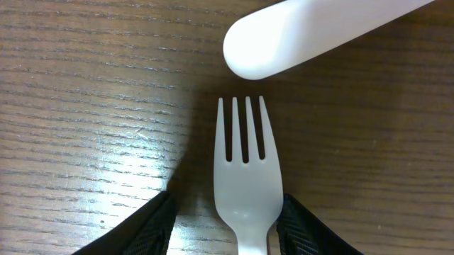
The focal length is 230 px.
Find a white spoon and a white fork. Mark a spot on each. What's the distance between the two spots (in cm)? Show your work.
White spoon: at (294, 30), depth ≈ 8.2 cm
White fork: at (248, 181), depth ≈ 8.7 cm
Difference in the image plane ≈ 5.8 cm
Depth difference = 8.7 - 8.2 = 0.5 cm
Straight-line distance = √(difference in the image plane² + depth difference²) = √(5.8² + 0.5²) = 5.8 cm
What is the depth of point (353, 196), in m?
0.097
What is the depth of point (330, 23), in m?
0.082
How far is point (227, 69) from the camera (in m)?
0.088
